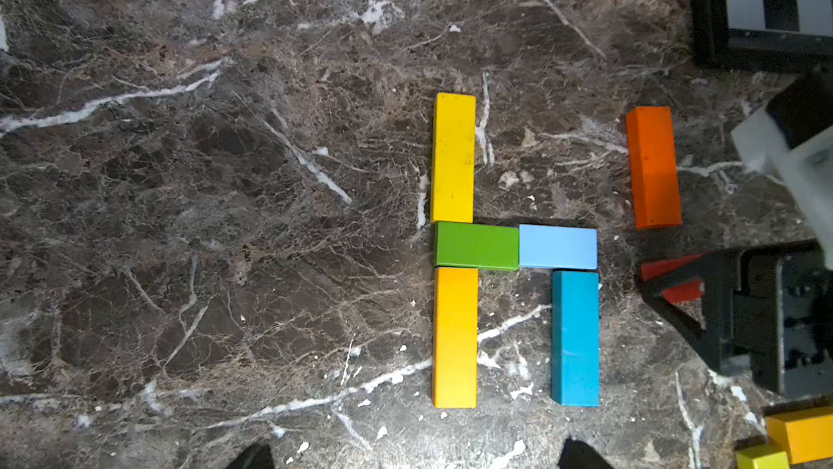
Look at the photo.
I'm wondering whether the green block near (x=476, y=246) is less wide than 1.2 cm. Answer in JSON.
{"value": false}
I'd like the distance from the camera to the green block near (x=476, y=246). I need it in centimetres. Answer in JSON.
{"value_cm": 25}
